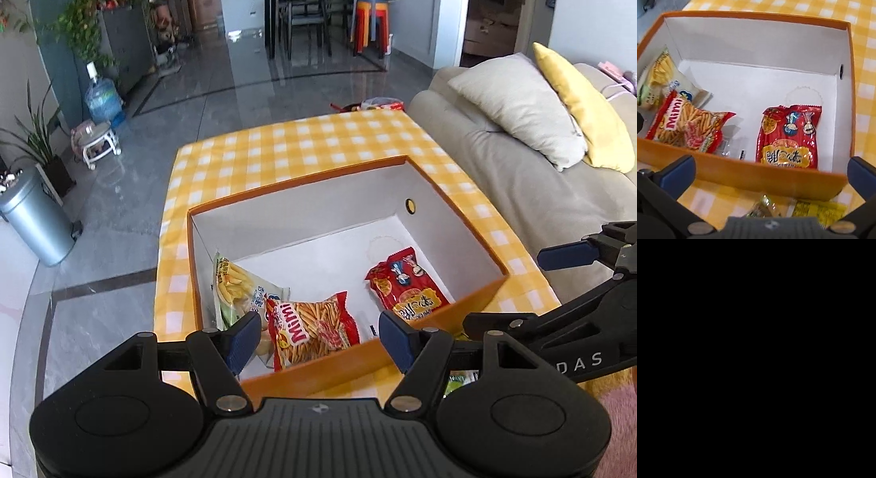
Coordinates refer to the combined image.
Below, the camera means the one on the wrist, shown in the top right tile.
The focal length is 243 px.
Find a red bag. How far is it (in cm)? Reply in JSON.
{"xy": [790, 135], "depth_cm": 30.8}
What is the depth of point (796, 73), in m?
0.397
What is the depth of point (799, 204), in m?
0.276
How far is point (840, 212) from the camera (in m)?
0.271
